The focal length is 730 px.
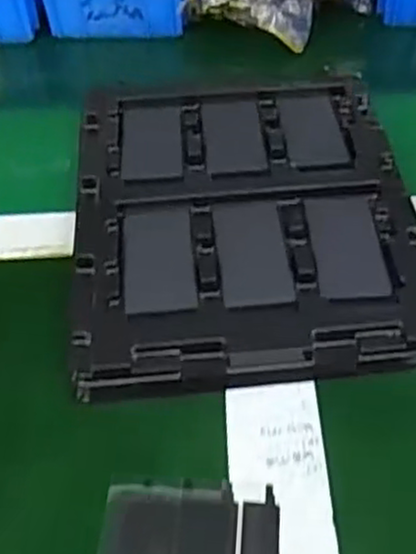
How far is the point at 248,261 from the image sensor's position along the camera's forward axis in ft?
1.489

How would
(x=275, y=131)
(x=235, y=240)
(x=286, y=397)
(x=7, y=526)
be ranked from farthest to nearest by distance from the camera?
(x=275, y=131) → (x=235, y=240) → (x=286, y=397) → (x=7, y=526)

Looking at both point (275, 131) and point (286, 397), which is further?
point (275, 131)

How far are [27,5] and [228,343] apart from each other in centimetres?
41.9

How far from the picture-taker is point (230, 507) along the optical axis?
37.0 centimetres

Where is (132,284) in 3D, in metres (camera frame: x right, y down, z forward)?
(-0.045, 0.005, 0.445)

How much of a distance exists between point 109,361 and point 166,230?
0.105 metres

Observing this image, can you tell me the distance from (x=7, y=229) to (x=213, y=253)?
0.157 meters

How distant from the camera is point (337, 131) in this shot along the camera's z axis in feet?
1.773

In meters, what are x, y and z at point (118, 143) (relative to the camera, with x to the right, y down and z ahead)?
(-0.065, -0.098, 0.539)

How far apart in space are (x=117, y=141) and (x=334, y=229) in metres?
0.177

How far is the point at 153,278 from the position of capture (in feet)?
1.467

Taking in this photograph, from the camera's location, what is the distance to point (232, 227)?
0.475 meters

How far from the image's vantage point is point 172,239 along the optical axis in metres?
0.469

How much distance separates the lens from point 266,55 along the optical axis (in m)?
0.686

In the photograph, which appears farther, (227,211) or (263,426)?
(227,211)

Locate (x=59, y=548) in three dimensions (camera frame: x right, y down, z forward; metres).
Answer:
(-0.072, 0.133, 0.358)

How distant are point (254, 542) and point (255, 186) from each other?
0.240 metres

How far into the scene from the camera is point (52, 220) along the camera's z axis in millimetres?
527

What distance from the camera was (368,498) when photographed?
36.8cm

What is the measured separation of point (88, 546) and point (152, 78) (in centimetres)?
46.7

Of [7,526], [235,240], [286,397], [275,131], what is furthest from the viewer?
[275,131]
